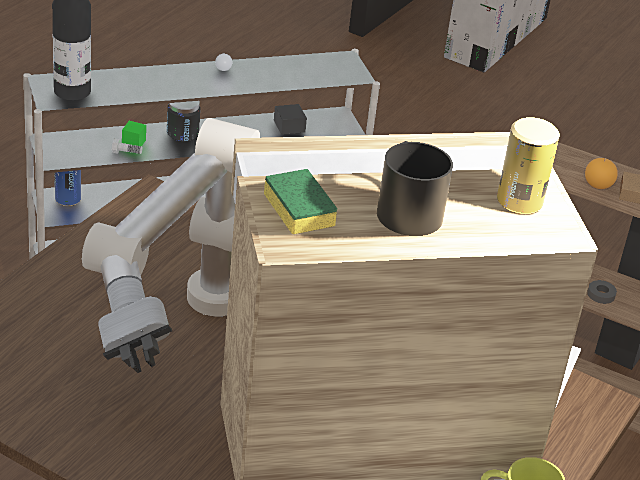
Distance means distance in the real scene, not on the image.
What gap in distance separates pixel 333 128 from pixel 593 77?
1.725m

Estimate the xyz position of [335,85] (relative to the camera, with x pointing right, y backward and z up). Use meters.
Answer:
(0.039, -3.570, 0.387)

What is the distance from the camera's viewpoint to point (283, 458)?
2060mm

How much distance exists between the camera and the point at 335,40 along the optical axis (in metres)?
5.174

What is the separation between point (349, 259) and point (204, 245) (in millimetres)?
557

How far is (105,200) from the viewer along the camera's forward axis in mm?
3667

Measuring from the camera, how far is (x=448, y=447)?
2.112 m

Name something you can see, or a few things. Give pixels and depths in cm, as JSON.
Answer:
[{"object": "sponge", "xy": [300, 201], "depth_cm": 190.3}]

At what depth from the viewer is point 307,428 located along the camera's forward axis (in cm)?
203.2

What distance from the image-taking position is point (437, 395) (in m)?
2.041

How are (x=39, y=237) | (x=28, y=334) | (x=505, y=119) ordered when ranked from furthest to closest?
(x=505, y=119), (x=39, y=237), (x=28, y=334)

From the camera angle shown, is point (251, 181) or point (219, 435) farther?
point (219, 435)

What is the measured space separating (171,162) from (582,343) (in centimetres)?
139.7

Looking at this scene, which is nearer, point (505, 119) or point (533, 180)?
point (533, 180)

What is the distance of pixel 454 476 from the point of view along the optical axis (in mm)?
2155

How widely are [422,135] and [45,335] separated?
27.96 inches

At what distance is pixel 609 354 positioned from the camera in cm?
387.9

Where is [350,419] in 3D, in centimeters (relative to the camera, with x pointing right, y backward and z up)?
(4.4, -203.7, -25.6)
